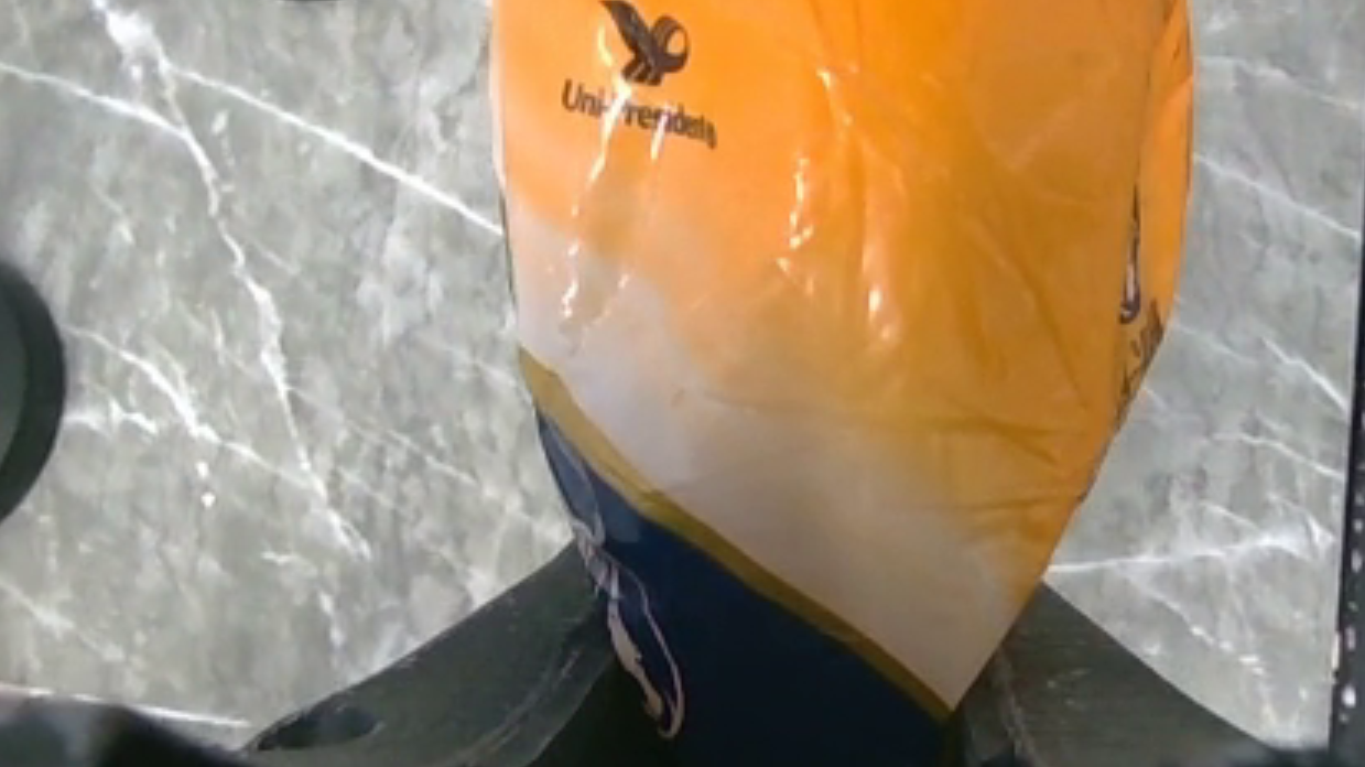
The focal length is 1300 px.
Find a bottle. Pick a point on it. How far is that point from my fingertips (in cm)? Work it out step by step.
Where the fingertips would meet: at (819, 499), depth: about 14.9 cm
Bottle: at (844, 24), depth: about 7.5 cm
Forward = object depth - fingertip depth = 7.5 - 14.9 = -7.4 cm
Right of the fingertips: about 0.4 cm
Down from the fingertips: about -3.6 cm
Total distance = sqrt(forward^2 + right^2 + down^2) = sqrt((-7.4)^2 + 0.4^2 + (-3.6)^2) = 8.2 cm
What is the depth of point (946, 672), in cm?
8.7
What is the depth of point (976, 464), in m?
0.08
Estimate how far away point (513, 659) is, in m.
0.09
